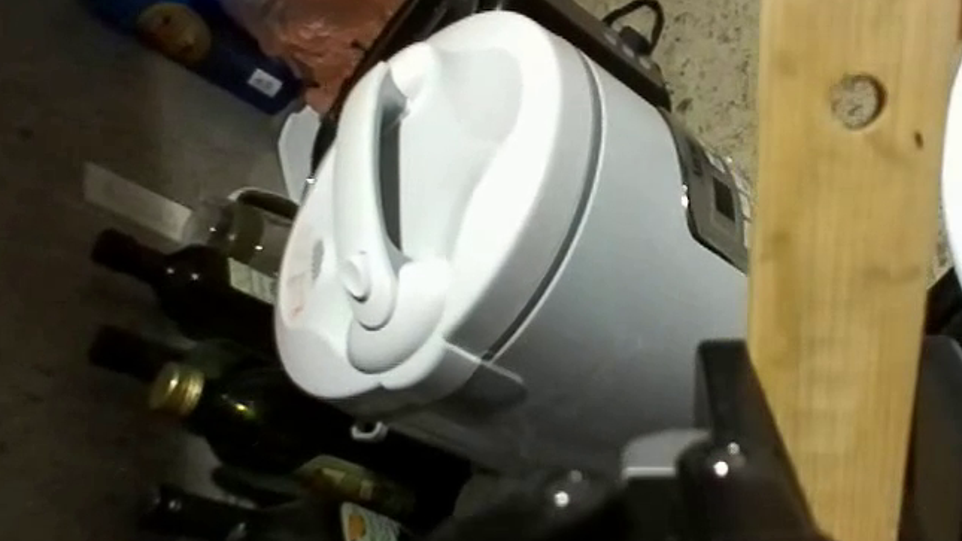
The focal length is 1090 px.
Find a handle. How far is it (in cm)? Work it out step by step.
Location: (858, 8)
Edges: (751, 275), (925, 290)
Size in the image = √((925 − 751)² + (290 − 275)²) = 175 px
Real size ≈ 2.4 cm
Distance from the camera = focal length × real size / size in the image = 1090 × 2.4 / 175 = 14.9 cm
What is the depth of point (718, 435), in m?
0.135
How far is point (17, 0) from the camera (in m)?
1.194
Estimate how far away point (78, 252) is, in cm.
91.3
